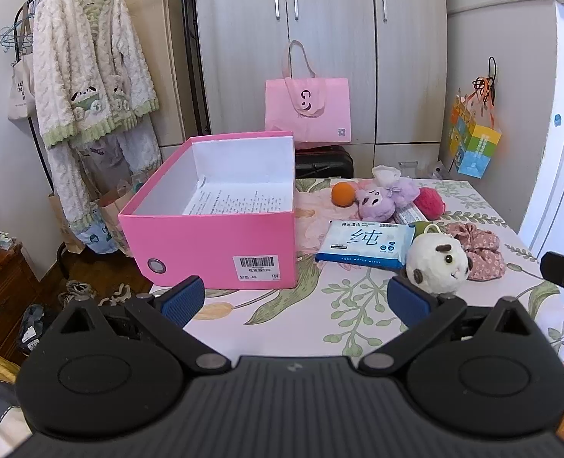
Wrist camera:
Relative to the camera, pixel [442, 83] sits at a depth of 0.997 meters.
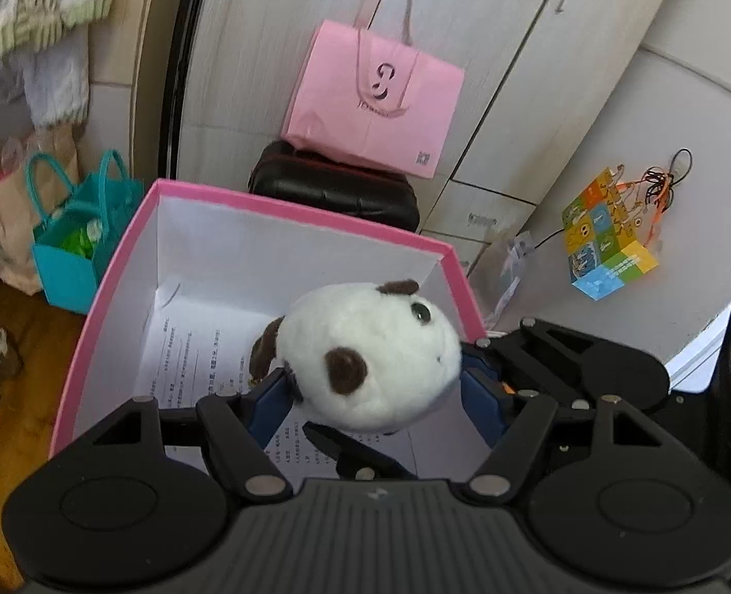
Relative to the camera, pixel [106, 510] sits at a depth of 0.047 meters.
